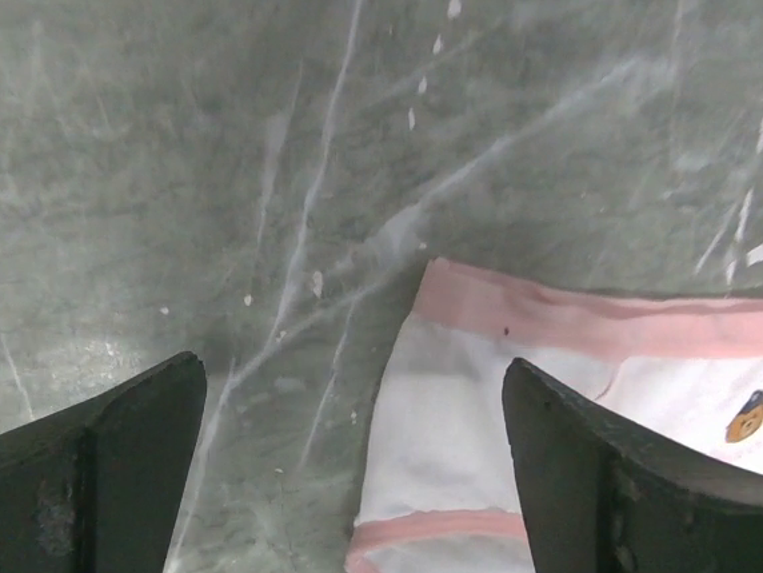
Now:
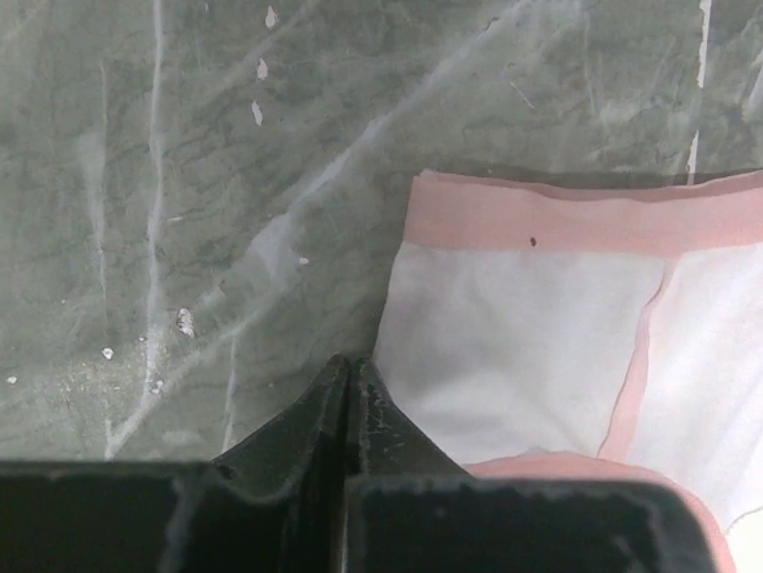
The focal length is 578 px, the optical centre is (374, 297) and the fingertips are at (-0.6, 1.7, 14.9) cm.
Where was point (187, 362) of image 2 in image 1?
[310, 318]
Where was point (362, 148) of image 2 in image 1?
[486, 160]
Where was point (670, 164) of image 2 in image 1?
[726, 212]
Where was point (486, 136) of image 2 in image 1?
[584, 166]
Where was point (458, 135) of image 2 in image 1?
[562, 161]
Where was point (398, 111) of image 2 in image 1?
[520, 135]
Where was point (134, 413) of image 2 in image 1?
[256, 356]
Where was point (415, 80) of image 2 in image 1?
[538, 112]
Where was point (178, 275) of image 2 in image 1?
[320, 242]
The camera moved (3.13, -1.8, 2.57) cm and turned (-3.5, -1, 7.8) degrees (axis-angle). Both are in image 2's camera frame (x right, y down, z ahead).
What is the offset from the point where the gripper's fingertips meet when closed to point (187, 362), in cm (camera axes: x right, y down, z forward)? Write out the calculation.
In image 1: (310, 318)
Lens distortion: small
Without the rotation = (310, 318) rotated by (3.5, 1, -7.8) degrees = (321, 291)
Disparity in x = 321 − 187 = 134 px
Pixels from centre = 321 − 374 = -53 px
Depth = (focal length × move right − pixels from centre × move ahead) ÷ disparity = (578 × 3.13 − (-53) × 2.57) ÷ 134 = (1809.14 − (-136.21)) ÷ 134 = 1945.35 ÷ 134 = 14.5 cm
Right of the camera = (x − centre x) × depth ÷ focal length = (187 − 374) × 14.5 ÷ 578 = -4.7 cm
Down from the camera = (y − centre y) × depth ÷ focal length = (362 − 297) × 14.5 ÷ 578 = 1.6 cm
Offset = (right, down, depth) − fingertips = (-4.7, 1.6, 14.5) − (-0.6, 1.7, 14.9) = (-4.1, -0.1, -0.4) cm
Is that point where the fingertips would close? maybe
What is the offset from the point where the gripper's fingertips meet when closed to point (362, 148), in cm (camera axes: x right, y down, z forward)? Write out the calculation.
In image 1: (486, 160)
Lens distortion: small
Without the rotation = (486, 160) rotated by (3.5, 1, -7.8) degrees = (476, 107)
Disparity in x = 476 − 362 = 114 px
Pixels from centre = 476 − 374 = 102 px
Depth = (focal length × move right − pixels from centre × move ahead) ÷ disparity = (578 × 3.13 − 102 × 2.57) ÷ 114 = (1809.14 − 262.14) ÷ 114 = 1547 ÷ 114 = 13.6 cm
Right of the camera = (x − centre x) × depth ÷ focal length = (362 − 374) × 13.6 ÷ 578 = -0.3 cm
Down from the camera = (y − centre y) × depth ÷ focal length = (148 − 297) × 13.6 ÷ 578 = -3.5 cm
Offset = (right, down, depth) − fingertips = (-0.3, -3.5, 13.6) − (-0.6, 1.7, 14.9) = (0.3, -5.2, -1.3) cm
Is that point where the fingertips would close? no
